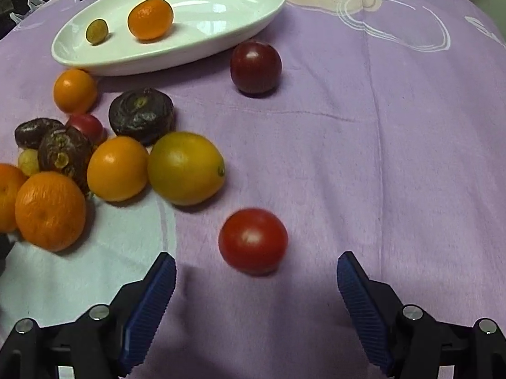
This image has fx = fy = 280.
**Along the horizontal axis of the image, is the orange at <51, 205> left or right of the purple cloth at <404, 143>?**
Left.

**Which side is the red tomato at <254, 240> on compared to the purple cloth at <404, 143> in the image, right or left?**
Left.

**The red tomato at <254, 240> stays put; to reach it, must the purple cloth at <404, 143> move farther from the camera or closer to it?**
Closer.

